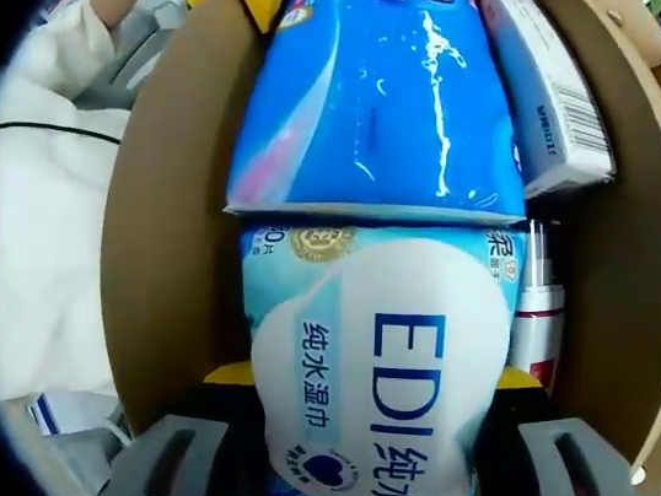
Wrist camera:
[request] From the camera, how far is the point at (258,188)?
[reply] The estimated depth of the point at (258,188) from the camera is 0.073 meters.
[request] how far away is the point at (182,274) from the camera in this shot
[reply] The point at (182,274) appears at a camera distance of 0.073 meters.
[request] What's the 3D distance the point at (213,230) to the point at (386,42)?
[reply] The segment joining the point at (213,230) and the point at (386,42) has a length of 0.091 meters.
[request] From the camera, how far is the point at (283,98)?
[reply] The distance between the camera and the point at (283,98) comes out to 0.073 meters.
